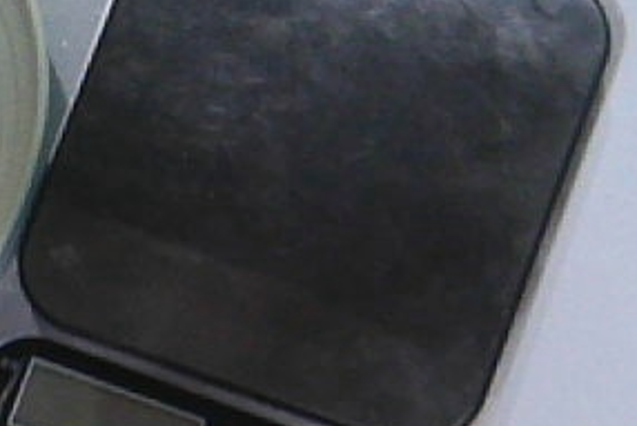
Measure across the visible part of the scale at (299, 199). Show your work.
Real span ≈ 13.6 cm
Opposite edges: (51, 161), (510, 327)
Apparent span = √((510 - 51)² + (327 - 161)²) = 488 px
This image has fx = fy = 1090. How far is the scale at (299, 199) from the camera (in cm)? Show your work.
Distance = focal length × real span / apparent span = 1090 × 13.6 / 488 = 30.4 cm
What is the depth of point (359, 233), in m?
0.304
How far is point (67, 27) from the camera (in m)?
0.356
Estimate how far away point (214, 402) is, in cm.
31.5
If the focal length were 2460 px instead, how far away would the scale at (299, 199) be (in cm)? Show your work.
Distance = focal length × real span / apparent span = 2460 × 13.6 / 488 = 68.6 cm
